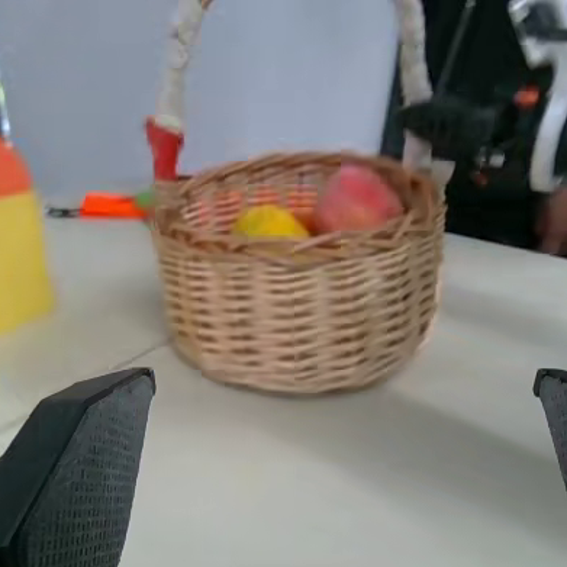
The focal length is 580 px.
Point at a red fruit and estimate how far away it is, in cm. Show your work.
Location: (357, 200)
Endpoints: (319, 200), (396, 194)
Span in pixels = sqrt((396 - 319)^2 + (200 - 194)^2) = 77 px
Actual span ≈ 5.3 cm
Depth = focal length * actual span / span in pixels = 580 * 5.3 / 77 = 39.9 cm
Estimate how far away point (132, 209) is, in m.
0.682
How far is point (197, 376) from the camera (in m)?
0.365
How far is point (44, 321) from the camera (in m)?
0.438
